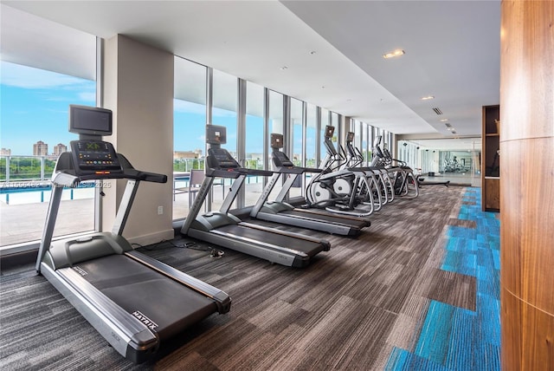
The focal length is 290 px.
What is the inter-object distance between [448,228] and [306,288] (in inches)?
149

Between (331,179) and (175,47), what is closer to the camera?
(175,47)

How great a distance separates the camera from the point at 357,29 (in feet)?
11.0

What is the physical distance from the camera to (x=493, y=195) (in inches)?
271

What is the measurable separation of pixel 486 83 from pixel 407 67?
6.91ft

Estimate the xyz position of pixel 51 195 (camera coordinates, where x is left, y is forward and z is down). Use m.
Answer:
(2.13, 2.74, 0.09)

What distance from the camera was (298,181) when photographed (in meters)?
9.61

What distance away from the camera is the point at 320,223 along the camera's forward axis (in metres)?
4.98

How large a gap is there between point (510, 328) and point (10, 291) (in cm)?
369

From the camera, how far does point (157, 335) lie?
172cm

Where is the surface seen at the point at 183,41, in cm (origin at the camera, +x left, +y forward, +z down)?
(129, 397, -197)

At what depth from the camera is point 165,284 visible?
7.79ft

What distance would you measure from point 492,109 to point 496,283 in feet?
19.6

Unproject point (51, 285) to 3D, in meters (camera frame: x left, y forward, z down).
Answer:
(2.15, 2.76, 0.95)

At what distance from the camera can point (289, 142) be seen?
7.76 m

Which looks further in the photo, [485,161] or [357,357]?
[485,161]

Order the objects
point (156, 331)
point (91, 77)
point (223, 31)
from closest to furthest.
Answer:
point (156, 331), point (223, 31), point (91, 77)

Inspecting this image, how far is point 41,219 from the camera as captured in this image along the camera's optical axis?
5.18 metres

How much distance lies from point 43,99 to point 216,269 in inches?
153

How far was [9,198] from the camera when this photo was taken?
6.68m

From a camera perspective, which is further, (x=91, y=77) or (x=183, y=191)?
(x=183, y=191)

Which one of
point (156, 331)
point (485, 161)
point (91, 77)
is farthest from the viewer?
point (485, 161)

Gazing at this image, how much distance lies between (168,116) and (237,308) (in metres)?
3.17
